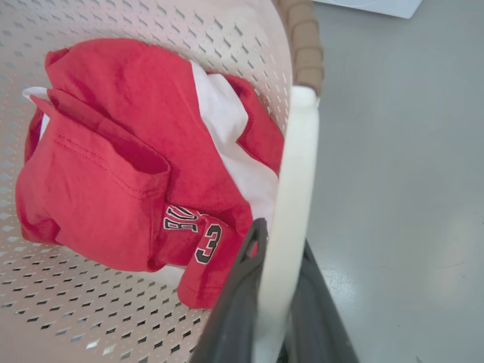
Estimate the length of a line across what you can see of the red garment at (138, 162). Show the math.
True size ≈ 15.3 cm
Edge pixels: (98, 262), (182, 58)
Apparent size = √((182 − 98)² + (262 − 58)²) = 221 px
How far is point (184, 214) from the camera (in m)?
0.167
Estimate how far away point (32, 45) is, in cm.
17.4
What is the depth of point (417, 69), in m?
0.209
